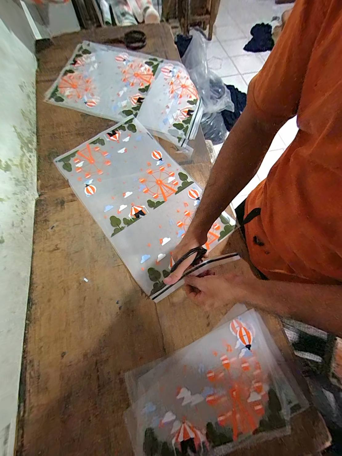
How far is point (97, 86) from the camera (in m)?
0.73
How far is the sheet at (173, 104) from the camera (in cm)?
72.3
